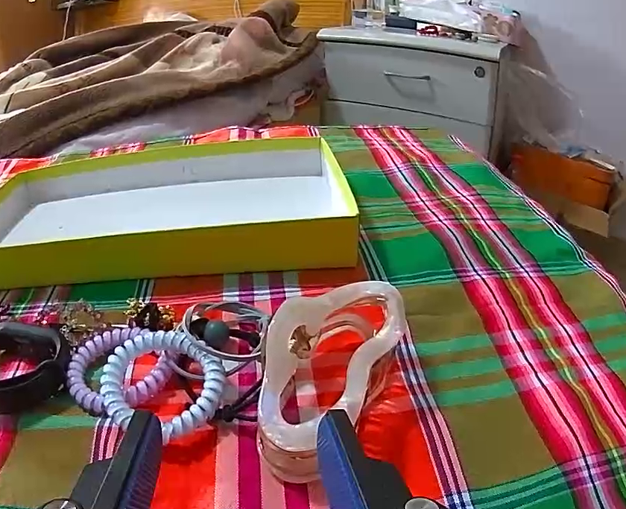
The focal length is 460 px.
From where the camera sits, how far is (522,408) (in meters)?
0.185

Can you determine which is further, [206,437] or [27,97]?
[27,97]

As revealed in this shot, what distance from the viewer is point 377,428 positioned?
17.7 cm

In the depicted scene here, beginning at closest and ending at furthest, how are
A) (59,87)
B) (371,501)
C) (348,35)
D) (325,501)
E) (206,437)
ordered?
(371,501), (325,501), (206,437), (348,35), (59,87)

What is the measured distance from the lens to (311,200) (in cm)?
34.8

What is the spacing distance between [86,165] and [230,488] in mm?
321

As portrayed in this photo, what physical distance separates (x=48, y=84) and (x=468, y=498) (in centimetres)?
126.5

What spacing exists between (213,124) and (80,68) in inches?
30.01

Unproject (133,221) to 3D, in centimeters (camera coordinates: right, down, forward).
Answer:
(-13.2, -2.6, 32.1)

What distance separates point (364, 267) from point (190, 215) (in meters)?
0.136

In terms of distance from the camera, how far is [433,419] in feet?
0.597

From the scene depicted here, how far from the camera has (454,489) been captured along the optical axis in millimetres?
151

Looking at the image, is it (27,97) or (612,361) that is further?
(27,97)

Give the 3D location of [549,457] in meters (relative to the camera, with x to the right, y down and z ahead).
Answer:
(0.102, 0.079, 0.160)

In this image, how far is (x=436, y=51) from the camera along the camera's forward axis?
0.861 metres

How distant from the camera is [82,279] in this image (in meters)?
0.255

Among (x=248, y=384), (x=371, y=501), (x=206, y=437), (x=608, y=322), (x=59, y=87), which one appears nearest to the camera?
(x=371, y=501)

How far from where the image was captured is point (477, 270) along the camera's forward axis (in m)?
0.273

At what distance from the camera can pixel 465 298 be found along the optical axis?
0.250 metres

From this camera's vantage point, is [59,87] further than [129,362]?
Yes

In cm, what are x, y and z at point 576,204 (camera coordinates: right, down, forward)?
(69.3, -14.6, 105.5)

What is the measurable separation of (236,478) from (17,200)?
33.5 cm

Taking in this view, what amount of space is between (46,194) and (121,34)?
1.251 metres
